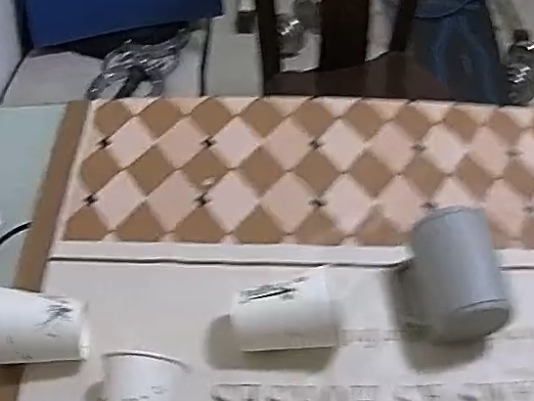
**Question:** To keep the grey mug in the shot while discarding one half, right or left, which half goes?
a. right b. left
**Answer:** b

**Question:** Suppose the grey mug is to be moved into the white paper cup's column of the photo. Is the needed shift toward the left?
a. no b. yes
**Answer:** b

